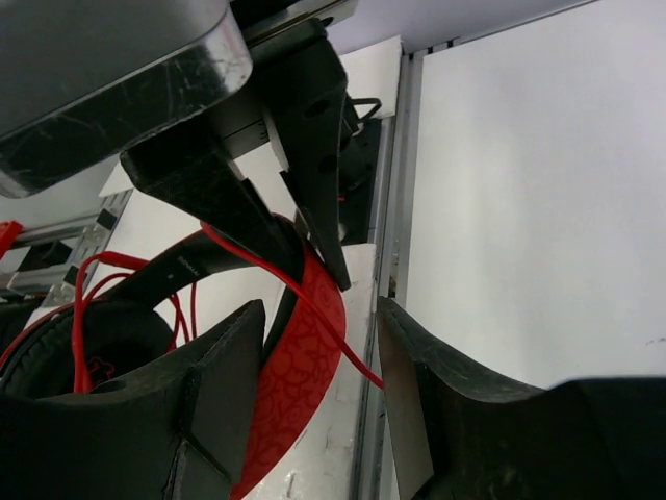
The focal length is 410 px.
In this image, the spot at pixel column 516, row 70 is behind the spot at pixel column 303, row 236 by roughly 30 cm.
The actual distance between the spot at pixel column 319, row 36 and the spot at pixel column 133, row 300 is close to 19 cm.
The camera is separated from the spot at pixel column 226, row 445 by 10 cm.
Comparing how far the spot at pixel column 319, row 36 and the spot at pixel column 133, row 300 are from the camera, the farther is the spot at pixel column 133, row 300.
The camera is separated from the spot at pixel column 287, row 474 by 34 cm.
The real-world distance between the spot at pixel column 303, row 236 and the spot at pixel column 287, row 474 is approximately 25 cm.
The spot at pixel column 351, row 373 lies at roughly 37 cm from the camera.
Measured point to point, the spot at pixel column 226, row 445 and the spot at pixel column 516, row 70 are 52 cm apart.
